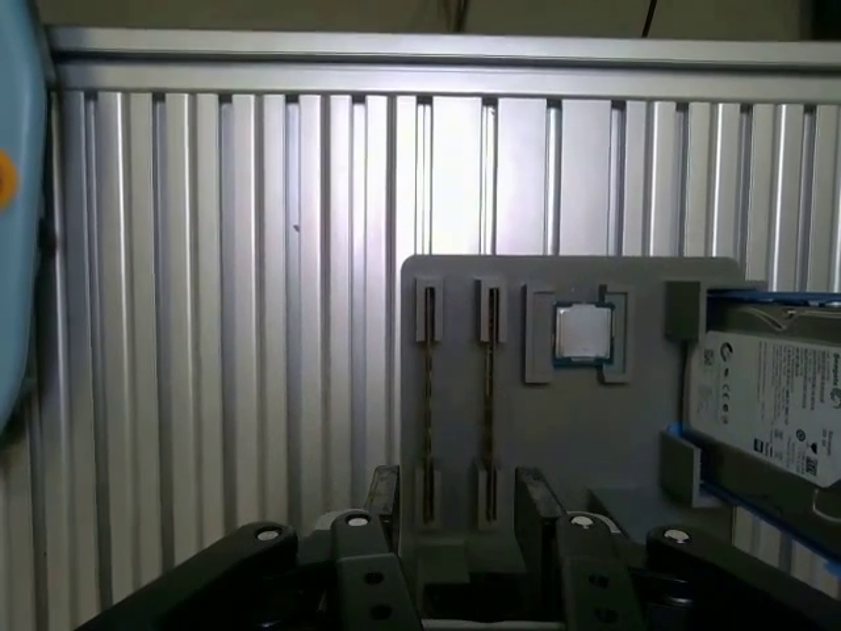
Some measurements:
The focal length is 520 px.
Q1. how wide would u say the processor @ 581,333 is
Reply in plain English.
A1. To grasp the processor @ 581,333, the gripper must open about 0.034 m.

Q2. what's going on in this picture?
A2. a black gripper is over a ridged metal surface with a grey holder carrying computer parts, and a hard drive sits off to the right.

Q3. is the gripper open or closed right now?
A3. it's open

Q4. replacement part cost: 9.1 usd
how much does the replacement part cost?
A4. the replacement part costs 9.1 usd.

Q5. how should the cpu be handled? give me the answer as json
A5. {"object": "cpu", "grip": "hold it gently by the edges", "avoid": "touching the contacts underneath"}

